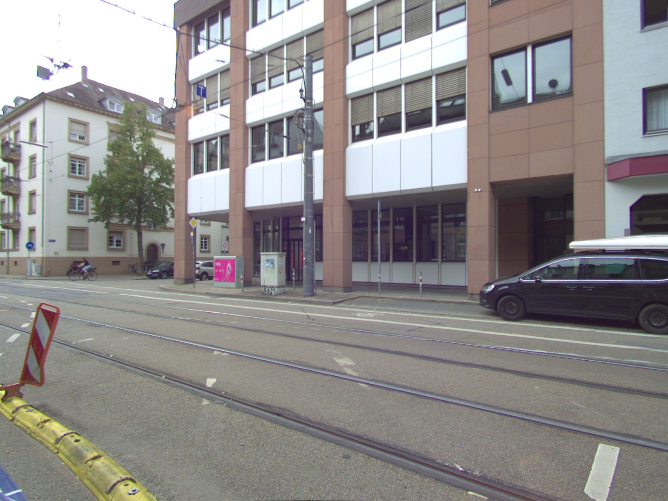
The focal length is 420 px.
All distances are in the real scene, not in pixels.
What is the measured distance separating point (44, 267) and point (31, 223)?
490 centimetres

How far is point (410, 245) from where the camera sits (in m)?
21.4

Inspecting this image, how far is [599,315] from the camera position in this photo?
9863 mm

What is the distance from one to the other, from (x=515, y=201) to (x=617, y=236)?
6.99 m

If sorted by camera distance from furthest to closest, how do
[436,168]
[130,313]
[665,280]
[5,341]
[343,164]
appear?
[343,164]
[436,168]
[130,313]
[665,280]
[5,341]

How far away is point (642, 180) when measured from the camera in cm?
1147

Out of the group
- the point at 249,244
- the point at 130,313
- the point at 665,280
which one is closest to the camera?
the point at 665,280

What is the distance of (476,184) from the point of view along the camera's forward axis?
13845 mm

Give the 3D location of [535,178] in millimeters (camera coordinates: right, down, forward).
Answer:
(6119, -2126, 13093)

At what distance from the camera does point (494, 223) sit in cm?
1397

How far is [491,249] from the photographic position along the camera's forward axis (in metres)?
13.6

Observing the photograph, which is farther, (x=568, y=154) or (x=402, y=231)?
(x=402, y=231)

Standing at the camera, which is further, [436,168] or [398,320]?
[436,168]

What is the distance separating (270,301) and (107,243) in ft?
97.8

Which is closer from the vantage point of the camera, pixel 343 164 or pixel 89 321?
pixel 89 321

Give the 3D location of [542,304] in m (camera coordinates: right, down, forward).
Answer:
(5.02, 1.28, 10.41)

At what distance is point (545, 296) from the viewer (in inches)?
410

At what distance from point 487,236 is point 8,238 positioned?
148 feet

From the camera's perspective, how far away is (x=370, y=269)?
20710 millimetres

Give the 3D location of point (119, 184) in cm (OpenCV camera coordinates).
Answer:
(-1756, -522, 3312)

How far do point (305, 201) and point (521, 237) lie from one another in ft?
28.2

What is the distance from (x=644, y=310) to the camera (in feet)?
30.9

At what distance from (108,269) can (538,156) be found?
38.0 metres
